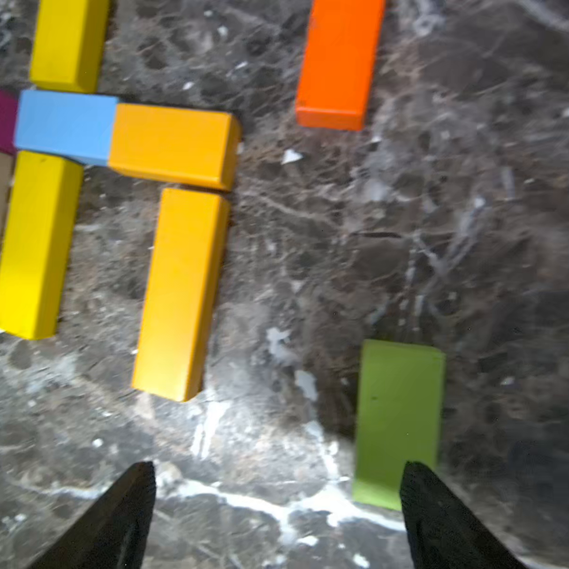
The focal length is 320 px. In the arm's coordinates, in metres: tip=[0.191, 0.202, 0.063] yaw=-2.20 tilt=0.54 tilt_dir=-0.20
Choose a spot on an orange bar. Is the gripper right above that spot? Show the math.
Orange bar: at (344, 26)
Going straight down, the gripper lands at: (306, 411)
Gap right in the picture ≈ 0.018 m
Gap up in the picture ≈ 0.154 m
Picture right, in the arm's axes = (cos(yaw), sin(yaw)) = (cos(-2.20), sin(-2.20)) = (-0.589, -0.808)
Picture up, in the arm's axes = (-sin(yaw), cos(yaw)) = (0.808, -0.589)
Move = gap right * picture right + gap up * picture up = 0.018 * (-0.589, -0.808) + 0.154 * (0.808, -0.589) = (0.114, -0.105) m
New position = tip + move = (0.191, 0.202) + (0.114, -0.105) = (0.305, 0.097) m
Distance to move = sqrt(0.114^2 + (-0.105)^2) = 0.155 m
Lined up (within 0.02 m)? 0.155 >= 0.02, so no
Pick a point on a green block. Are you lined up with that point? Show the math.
Green block: at (401, 376)
Going straight down, the gripper lands at: (306, 411)
Gap right in the picture ≈ 0.041 m
Gap up in the picture ≈ 0.021 m
Picture right, in the arm's axes = (cos(yaw), sin(yaw)) = (cos(-2.20), sin(-2.20)) = (-0.589, -0.808)
Picture up, in the arm's axes = (-sin(yaw), cos(yaw)) = (0.808, -0.589)
Move = gap right * picture right + gap up * picture up = 0.041 * (-0.589, -0.808) + 0.021 * (0.808, -0.589) = (-0.007, -0.045) m
New position = tip + move = (0.191, 0.202) + (-0.007, -0.045) = (0.184, 0.157) m
Distance to move = sqrt((-0.007)^2 + (-0.045)^2) = 0.046 m
Lined up (within 0.02 m)? 0.046 >= 0.02, so no
